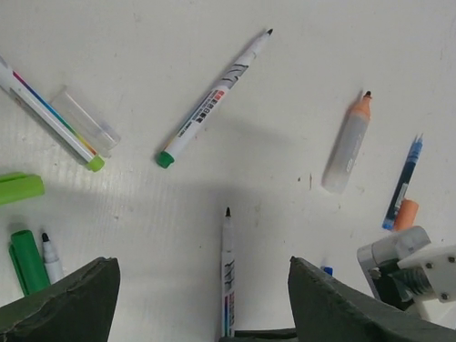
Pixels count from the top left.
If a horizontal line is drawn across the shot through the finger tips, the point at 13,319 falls below it.
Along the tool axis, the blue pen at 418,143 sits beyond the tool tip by 26 centimetres.
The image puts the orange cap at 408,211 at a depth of 42 centimetres.
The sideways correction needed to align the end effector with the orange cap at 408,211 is 24 centimetres right.
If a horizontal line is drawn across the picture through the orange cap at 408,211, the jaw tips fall below it.
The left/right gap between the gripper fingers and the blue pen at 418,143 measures 26 centimetres right.
